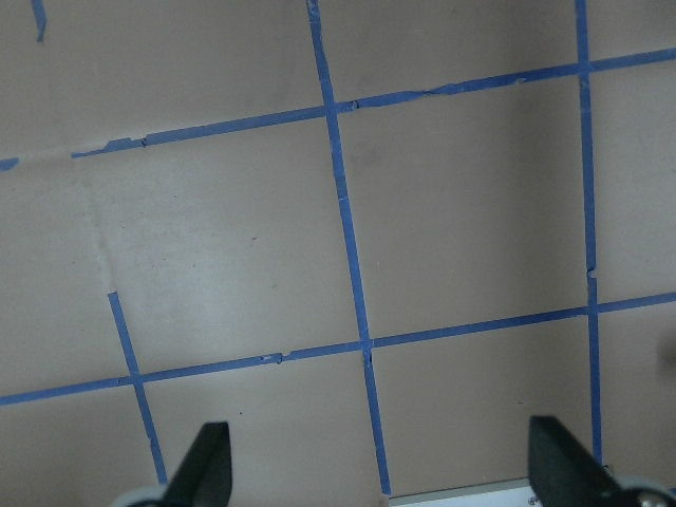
Q1. What is the distance between the camera and the spot at pixel x=320, y=279 (m)?
A1. Approx. 0.502 m

Q2. From this vantage point, how far off is the spot at pixel x=149, y=83 (m)?
A2. Approx. 0.454 m

Q3. What distance separates the spot at pixel x=320, y=279 from the spot at pixel x=67, y=44 (m)?
A3. Approx. 0.320 m

Q4. Depth reading at the spot at pixel x=67, y=44 (m)?
A4. Approx. 0.445 m

Q5. If I'm looking through this camera, how far away is the spot at pixel x=105, y=490 (m)?
A5. Approx. 0.559 m

Q6. Depth estimate for the spot at pixel x=465, y=32, please. Use m.
A6. Approx. 0.447 m

Q7. depth of the spot at pixel x=229, y=271
Use m.
A7. Approx. 0.499 m

